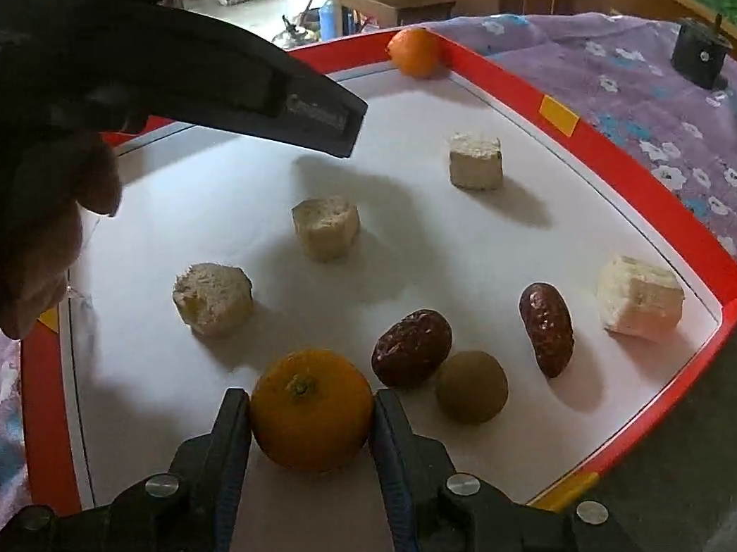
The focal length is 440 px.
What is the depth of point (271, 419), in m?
0.106
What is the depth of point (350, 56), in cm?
25.4
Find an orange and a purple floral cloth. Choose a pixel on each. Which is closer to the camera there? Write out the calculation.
Orange: at (313, 404), depth: about 10.4 cm
Purple floral cloth: at (649, 115), depth: about 22.8 cm
Depths: 10.4 < 22.8
Closer to the camera: orange
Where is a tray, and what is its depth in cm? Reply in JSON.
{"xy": [125, 385], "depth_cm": 14.4}
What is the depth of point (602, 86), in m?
0.251
